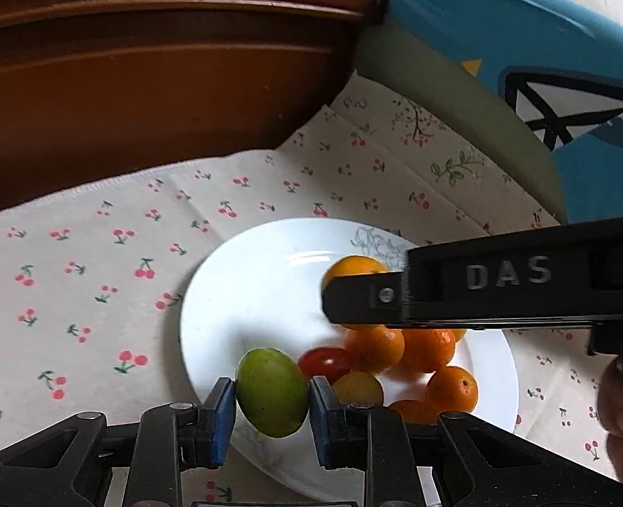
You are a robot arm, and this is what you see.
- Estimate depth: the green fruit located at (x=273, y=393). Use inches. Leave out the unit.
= 5.3
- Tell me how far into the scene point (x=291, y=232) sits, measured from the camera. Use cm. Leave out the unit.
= 28.9
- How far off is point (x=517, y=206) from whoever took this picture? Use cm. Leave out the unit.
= 28.8
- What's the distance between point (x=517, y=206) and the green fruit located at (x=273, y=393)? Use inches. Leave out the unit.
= 9.4
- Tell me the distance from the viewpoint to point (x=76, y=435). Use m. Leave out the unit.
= 0.078
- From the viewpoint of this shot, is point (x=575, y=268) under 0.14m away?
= Yes.
